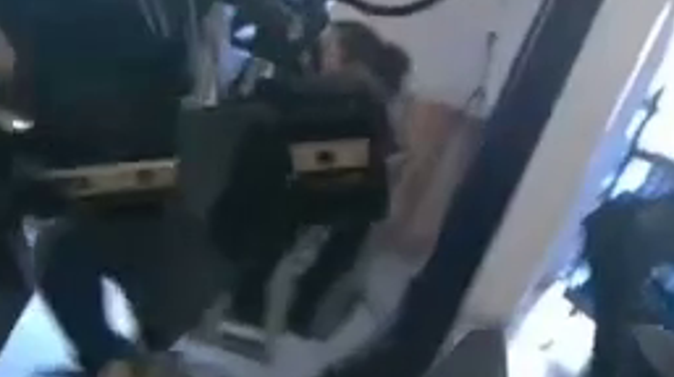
From where this photo was taken, how far away is the point at (662, 66)?
[A] 714 cm
[B] 431 cm
[C] 260 cm
[D] 156 cm
[B] 431 cm
Check if the point at (491, 43) is closer to camera than the point at (520, 58).
[A] Yes
[B] No
[B] No
How far does the camera sit from the point at (142, 124)?
[A] 57 cm
[B] 108 cm
[C] 30 cm
[C] 30 cm
Give me the depth of the point at (628, 129).
[A] 883 cm
[B] 439 cm
[C] 1780 cm
[B] 439 cm
